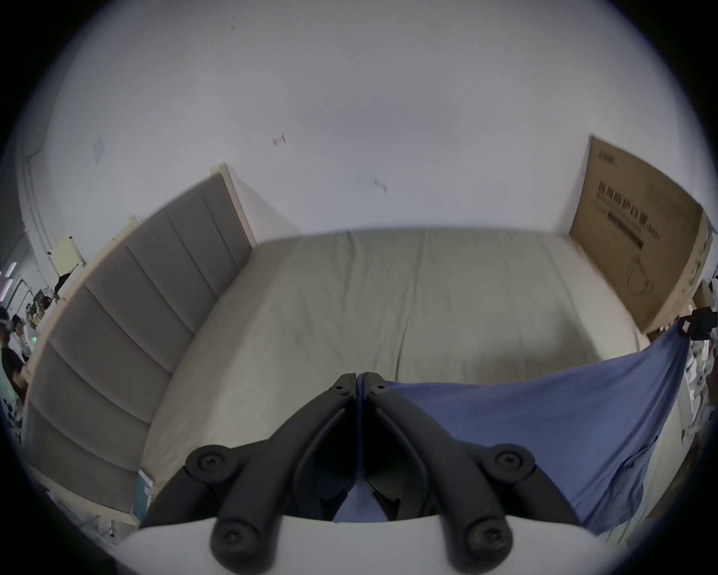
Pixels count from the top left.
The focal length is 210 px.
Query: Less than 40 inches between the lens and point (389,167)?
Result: yes
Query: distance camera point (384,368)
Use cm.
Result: 39.2 centimeters
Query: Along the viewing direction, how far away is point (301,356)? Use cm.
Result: 43.5 centimeters
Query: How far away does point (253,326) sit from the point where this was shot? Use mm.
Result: 517 millimeters
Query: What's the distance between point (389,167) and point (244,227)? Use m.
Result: 0.628 meters
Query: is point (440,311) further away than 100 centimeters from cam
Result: no
